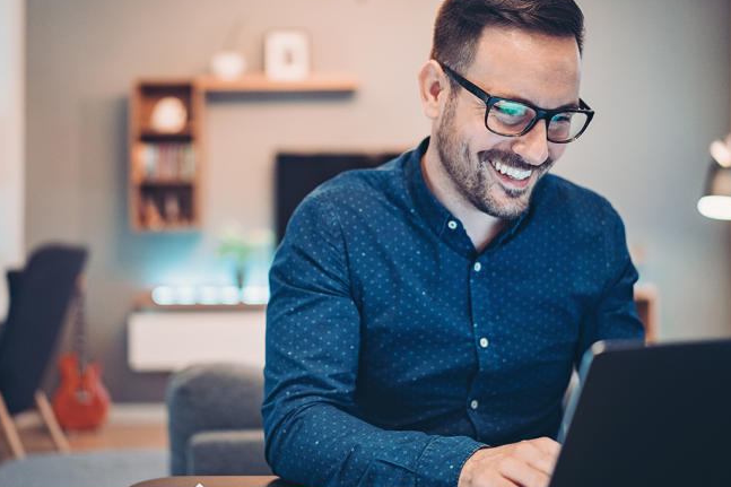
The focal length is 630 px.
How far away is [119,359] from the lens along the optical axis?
406 centimetres

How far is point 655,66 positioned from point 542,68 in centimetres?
378

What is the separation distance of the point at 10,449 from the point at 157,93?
2238 mm

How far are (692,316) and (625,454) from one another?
419cm

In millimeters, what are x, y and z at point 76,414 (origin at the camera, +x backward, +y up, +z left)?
(-3559, -975, 1654)

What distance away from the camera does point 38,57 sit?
4.08 meters

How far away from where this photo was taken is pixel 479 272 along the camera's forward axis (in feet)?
3.28

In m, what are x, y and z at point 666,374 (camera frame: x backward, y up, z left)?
(-0.44, -0.09, -0.21)

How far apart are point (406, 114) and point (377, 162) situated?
386 mm

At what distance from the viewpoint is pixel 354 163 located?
406cm

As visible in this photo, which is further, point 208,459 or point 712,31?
point 712,31

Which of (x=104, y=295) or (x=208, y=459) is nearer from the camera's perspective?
(x=208, y=459)

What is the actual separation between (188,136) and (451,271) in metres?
3.25

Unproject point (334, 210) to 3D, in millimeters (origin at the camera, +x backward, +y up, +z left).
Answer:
(-1010, 53, 49)

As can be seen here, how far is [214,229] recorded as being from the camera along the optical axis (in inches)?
162

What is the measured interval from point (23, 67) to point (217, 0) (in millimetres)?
1355

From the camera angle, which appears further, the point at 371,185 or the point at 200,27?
the point at 200,27

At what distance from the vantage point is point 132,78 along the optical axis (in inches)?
161

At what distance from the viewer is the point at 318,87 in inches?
156

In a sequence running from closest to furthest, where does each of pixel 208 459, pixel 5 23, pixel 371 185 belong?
pixel 371 185
pixel 208 459
pixel 5 23

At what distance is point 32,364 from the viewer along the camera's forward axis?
2701 mm

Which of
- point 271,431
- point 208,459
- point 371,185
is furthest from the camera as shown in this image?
point 208,459

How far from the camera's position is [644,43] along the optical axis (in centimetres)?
413
